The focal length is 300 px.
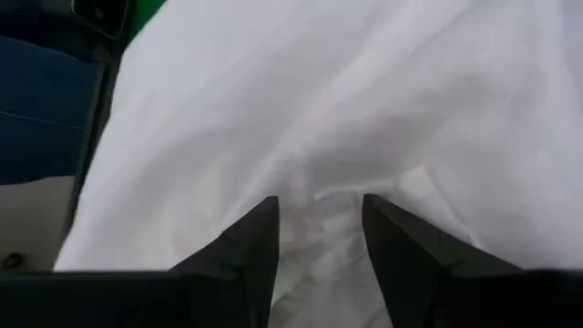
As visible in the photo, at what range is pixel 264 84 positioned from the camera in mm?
133

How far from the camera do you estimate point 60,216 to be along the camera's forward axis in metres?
1.161

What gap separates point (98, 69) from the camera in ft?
0.840

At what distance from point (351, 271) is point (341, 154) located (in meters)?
0.044

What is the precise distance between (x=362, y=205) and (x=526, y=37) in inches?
3.96

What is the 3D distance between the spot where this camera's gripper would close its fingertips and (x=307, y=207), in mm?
8

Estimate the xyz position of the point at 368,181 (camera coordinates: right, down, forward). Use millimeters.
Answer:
(31, 7, 118)

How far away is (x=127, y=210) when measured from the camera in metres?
0.128

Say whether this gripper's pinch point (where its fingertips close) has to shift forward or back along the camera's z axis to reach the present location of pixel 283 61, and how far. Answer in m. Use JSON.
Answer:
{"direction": "forward", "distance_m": 0.027}

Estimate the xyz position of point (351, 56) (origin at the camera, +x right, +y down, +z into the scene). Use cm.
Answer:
(2.8, -4.9, 13.3)

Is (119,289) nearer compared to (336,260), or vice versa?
(119,289)

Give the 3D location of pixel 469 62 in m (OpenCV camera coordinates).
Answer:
(0.074, -0.042, 0.120)

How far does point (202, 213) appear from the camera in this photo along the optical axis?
125 millimetres

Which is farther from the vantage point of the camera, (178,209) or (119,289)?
(178,209)

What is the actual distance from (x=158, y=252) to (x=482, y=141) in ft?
0.457

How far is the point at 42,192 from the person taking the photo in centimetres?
117.2

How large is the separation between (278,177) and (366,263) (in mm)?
47

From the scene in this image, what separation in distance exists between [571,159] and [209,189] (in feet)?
0.472

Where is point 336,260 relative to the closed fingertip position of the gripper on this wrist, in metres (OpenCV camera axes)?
(0.007, 0.018, 0.003)

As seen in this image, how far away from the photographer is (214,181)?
4.98 inches

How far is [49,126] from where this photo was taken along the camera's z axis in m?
0.369

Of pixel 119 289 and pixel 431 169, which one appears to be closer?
pixel 119 289

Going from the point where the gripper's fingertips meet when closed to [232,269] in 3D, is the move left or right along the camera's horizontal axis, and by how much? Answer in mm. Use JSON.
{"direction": "left", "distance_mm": 22}

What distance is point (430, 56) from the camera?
0.124 meters
